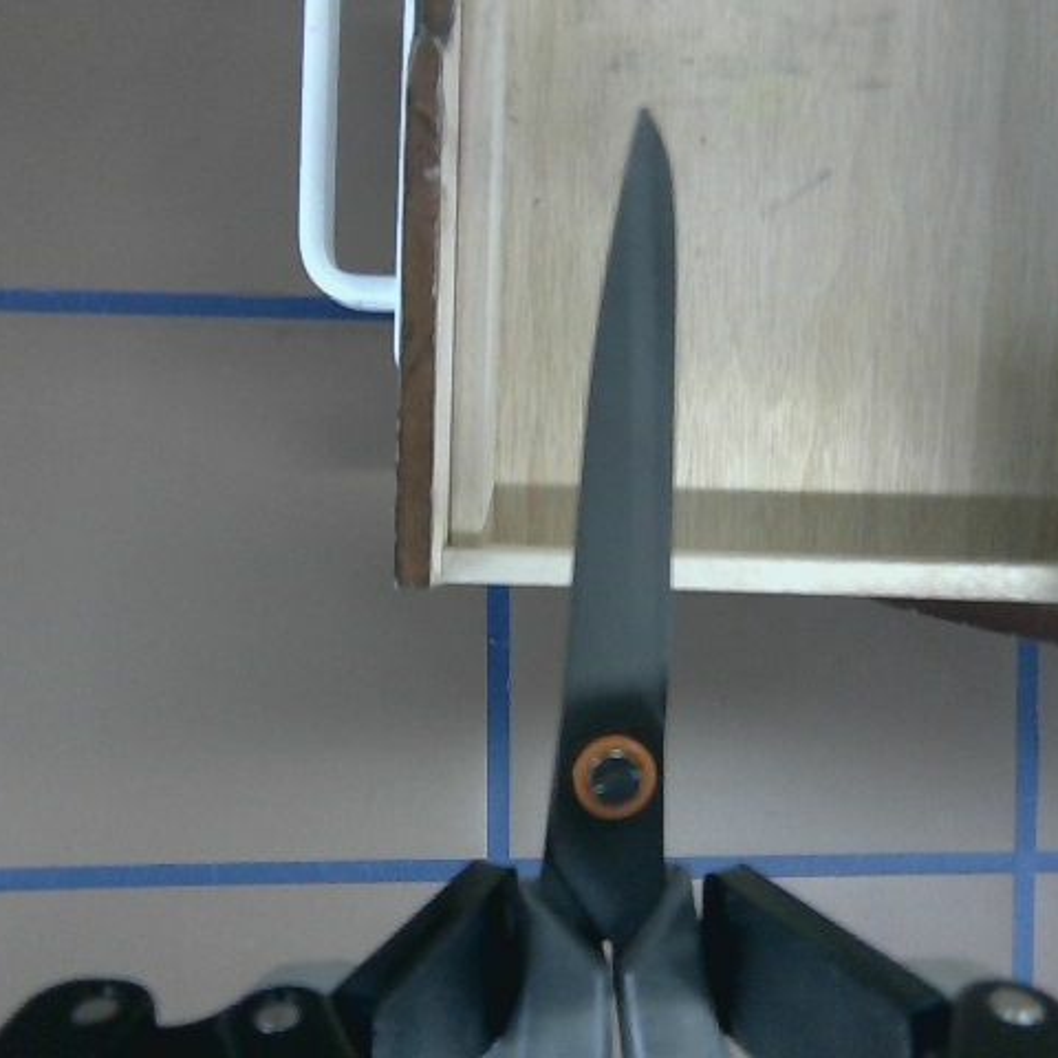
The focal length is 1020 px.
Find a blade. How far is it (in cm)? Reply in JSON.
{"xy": [602, 869], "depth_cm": 13.5}
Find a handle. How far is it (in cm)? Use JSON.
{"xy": [358, 292], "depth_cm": 29.7}
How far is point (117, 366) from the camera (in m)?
0.431
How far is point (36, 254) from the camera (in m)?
0.427
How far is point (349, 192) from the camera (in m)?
0.436
